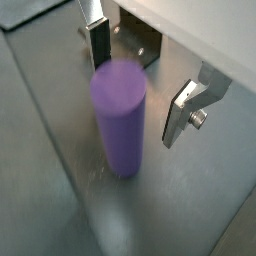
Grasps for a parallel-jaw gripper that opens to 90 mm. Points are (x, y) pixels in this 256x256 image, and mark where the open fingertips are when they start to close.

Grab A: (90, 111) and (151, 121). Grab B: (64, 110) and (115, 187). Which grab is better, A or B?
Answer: A

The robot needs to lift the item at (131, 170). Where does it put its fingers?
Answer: [[86, 120], [155, 107]]

